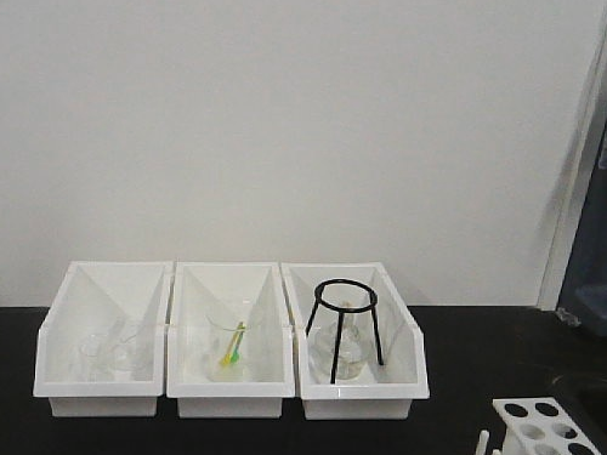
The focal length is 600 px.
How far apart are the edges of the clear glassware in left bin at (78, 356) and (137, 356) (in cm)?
8.4
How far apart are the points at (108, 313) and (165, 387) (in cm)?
23.9
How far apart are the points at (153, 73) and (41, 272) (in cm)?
37.0
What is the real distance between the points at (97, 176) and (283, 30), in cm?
34.3
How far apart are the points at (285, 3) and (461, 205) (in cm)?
41.7
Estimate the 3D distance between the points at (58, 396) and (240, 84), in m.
0.489
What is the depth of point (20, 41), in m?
0.833
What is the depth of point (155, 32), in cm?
82.6
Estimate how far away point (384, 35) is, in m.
0.834
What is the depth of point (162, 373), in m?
0.730
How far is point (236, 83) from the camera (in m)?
0.855
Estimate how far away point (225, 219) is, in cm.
94.2
